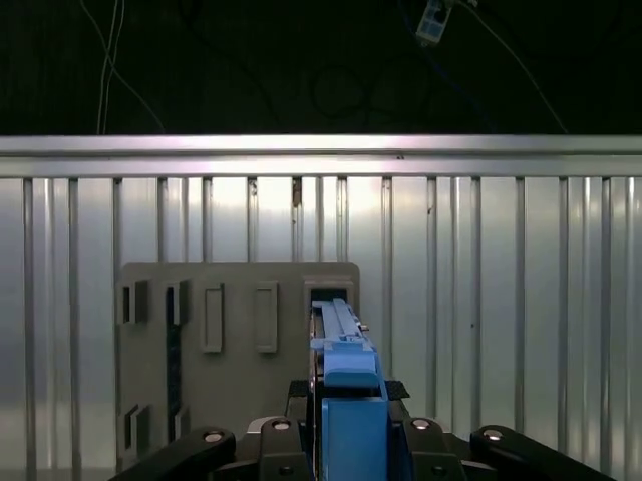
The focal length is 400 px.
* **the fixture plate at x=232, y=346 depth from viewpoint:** 0.344 metres
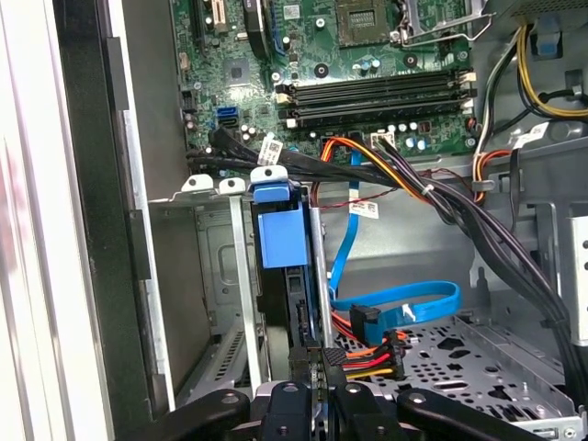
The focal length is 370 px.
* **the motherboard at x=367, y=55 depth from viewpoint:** 0.305 metres
